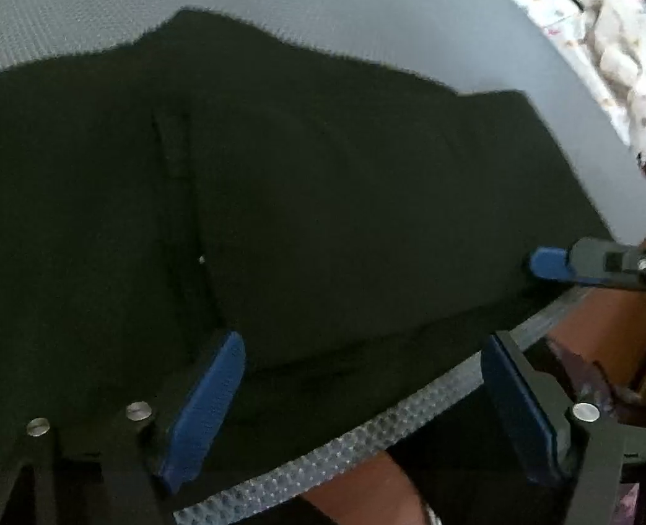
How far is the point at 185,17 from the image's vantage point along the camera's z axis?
179 mm

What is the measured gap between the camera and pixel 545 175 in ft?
0.80

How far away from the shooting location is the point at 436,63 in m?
0.30

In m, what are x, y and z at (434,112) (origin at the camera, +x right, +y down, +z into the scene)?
(0.074, -0.101, 0.236)

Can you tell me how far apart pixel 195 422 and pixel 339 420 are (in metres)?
0.08

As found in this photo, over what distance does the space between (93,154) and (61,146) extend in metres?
0.02

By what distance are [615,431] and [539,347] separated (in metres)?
0.18

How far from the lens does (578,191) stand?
244mm

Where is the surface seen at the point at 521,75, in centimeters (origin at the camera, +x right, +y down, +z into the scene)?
(24.0, -22.8, 38.0)

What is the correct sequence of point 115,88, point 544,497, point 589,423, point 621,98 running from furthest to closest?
1. point 621,98
2. point 544,497
3. point 115,88
4. point 589,423

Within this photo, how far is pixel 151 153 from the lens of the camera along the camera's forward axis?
146 millimetres

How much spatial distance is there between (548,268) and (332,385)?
13.9 cm

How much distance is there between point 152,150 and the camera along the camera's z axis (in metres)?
0.15

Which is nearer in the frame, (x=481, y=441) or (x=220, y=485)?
(x=220, y=485)

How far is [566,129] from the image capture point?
37.2 centimetres

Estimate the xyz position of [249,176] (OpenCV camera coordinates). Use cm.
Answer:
(-3.3, -3.7, 16.3)

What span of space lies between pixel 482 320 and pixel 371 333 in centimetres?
7.1

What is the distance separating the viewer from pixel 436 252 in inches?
7.51

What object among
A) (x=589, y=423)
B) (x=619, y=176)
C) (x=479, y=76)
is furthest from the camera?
(x=619, y=176)

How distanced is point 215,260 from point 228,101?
3.22 inches

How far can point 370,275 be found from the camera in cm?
17.1

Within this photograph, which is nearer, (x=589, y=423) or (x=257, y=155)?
(x=589, y=423)

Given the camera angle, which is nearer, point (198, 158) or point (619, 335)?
point (198, 158)
